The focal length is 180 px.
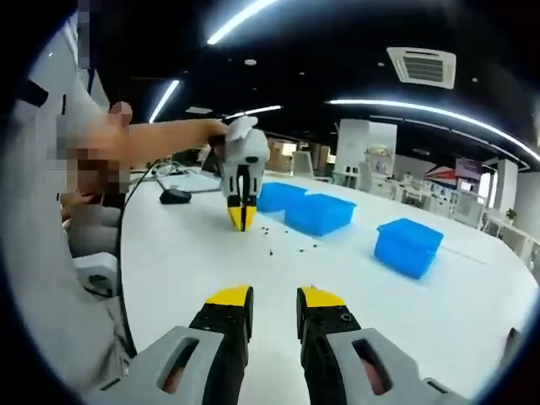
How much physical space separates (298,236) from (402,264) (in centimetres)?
21.0

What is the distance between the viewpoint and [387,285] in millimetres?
203

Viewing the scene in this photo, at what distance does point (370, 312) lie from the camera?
0.16 m

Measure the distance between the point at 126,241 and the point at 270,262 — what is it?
0.838ft

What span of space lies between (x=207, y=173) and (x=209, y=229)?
1.868ft

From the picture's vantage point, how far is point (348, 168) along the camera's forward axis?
15.449ft

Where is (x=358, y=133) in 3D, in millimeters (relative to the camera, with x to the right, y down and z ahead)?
(2357, -1985, 4405)

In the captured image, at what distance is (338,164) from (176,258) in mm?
5184

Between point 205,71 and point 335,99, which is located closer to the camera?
point 205,71

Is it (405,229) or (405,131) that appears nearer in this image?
(405,229)

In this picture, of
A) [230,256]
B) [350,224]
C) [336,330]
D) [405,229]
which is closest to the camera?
[336,330]

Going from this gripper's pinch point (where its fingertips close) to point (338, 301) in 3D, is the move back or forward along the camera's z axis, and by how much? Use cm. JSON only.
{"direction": "back", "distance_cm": 4.6}

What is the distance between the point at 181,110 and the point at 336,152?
15.615ft

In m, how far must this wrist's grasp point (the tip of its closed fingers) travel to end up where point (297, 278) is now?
0.10

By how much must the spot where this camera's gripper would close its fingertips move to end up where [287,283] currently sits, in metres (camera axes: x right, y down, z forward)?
(0.004, 0.047, 0.081)

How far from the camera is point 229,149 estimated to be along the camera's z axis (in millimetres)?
297

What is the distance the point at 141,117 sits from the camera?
12.566 feet

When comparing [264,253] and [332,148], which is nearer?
[264,253]

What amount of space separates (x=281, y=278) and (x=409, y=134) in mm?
5764

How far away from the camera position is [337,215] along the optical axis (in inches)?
15.21

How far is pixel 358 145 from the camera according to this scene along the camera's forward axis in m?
4.46

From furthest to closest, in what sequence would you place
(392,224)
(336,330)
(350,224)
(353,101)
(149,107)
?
(149,107), (353,101), (350,224), (392,224), (336,330)

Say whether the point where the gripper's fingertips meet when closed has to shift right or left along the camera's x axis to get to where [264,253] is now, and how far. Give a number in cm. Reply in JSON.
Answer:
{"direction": "left", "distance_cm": 2.8}

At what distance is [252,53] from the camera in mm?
2196

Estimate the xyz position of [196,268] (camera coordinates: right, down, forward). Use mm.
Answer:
(-106, 88, 211)

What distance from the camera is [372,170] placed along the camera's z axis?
3.52m

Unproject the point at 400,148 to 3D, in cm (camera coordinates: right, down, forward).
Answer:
(369.2, -161.1, 413.3)
